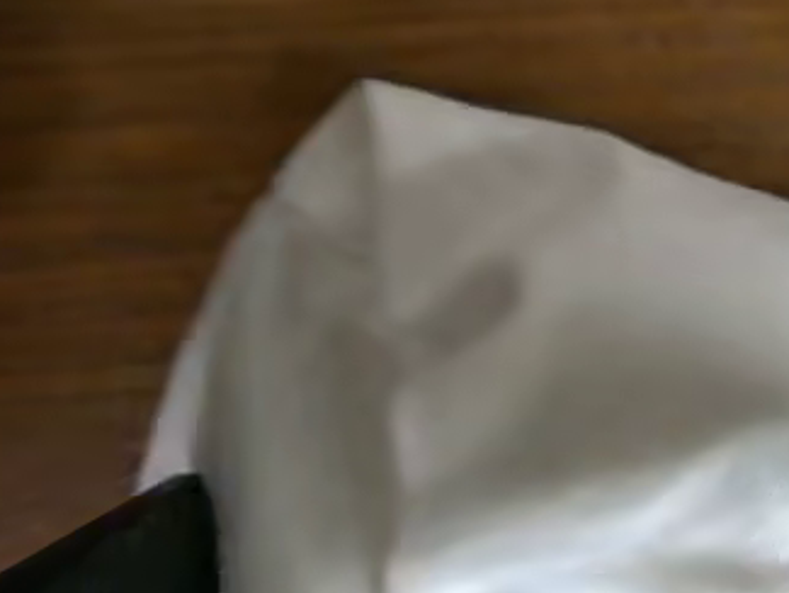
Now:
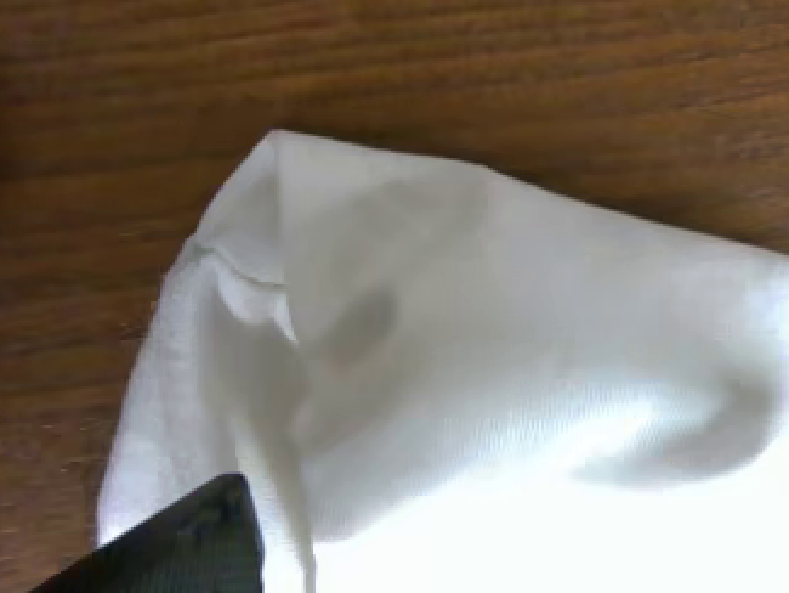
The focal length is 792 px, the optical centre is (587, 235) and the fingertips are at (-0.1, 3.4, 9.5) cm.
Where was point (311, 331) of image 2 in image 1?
[404, 304]
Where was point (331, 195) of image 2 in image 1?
[432, 157]
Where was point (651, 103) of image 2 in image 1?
[786, 77]
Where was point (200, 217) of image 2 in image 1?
[273, 173]
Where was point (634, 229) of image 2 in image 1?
[787, 213]
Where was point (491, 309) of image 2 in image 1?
[619, 290]
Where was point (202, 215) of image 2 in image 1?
[276, 171]
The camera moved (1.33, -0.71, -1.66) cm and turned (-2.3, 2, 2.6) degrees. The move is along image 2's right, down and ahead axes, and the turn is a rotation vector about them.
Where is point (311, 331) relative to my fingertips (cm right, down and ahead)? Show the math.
Match in image 1: (404, 304)
Lens distortion: small
Without the rotation = (404, 304) rotated by (2.3, -2, -2.6) degrees = (378, 281)
Disparity in x = 378 - 311 = 67 px
Pixels from centre = 378 - 587 = -209 px
Depth = (focal length * move right - pixels from centre * move ahead) / disparity = (792 * 1.33 - (-209) * (-1.66)) / 67 = (1053.36 - 346.94) / 67 = 706.42 / 67 = 10.5 cm
Right of the camera = (x - centre x) * depth / focal length = (311 - 587) * 10.5 / 792 = -3.7 cm
Down from the camera = (y - centre y) * depth / focal length = (331 - 235) * 10.5 / 792 = 1.3 cm
From the fingertips = (right, down, depth) - fingertips = (-3.7, 1.3, 10.5) - (-0.1, 3.4, 9.5) = (-3.6, -2.1, 1.0) cm
Between the fingers? no
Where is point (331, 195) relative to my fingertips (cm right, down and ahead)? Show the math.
Match in image 1: (432, 157)
Lens distortion: small
Without the rotation = (432, 157) rotated by (2.3, -2, -2.6) degrees = (398, 132)
Disparity in x = 398 - 331 = 67 px
Pixels from centre = 398 - 587 = -189 px
Depth = (focal length * move right - pixels from centre * move ahead) / disparity = (792 * 1.33 - (-189) * (-1.66)) / 67 = (1053.36 - 313.74) / 67 = 739.62 / 67 = 11.0 cm
Right of the camera = (x - centre x) * depth / focal length = (331 - 587) * 11.0 / 792 = -3.6 cm
Down from the camera = (y - centre y) * depth / focal length = (195 - 235) * 11.0 / 792 = -0.6 cm
From the fingertips = (right, down, depth) - fingertips = (-3.6, -0.6, 11.0) - (-0.1, 3.4, 9.5) = (-3.5, -4.0, 1.5) cm
Between the fingers? no
